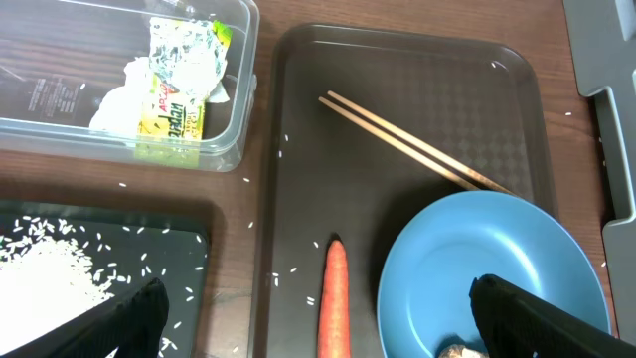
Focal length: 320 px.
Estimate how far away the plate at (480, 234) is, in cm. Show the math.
Physical span ≈ 18.5 cm
Opposite edges: (379, 285), (585, 255)
Span in the image = √((585 − 379)² + (285 − 255)²) = 208 px
Distance = focal length × physical span ÷ span in the image = 320 × 18.5 ÷ 208 = 28.5 cm
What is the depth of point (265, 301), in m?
0.286
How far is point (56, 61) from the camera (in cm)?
32.1
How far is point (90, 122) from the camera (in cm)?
28.8
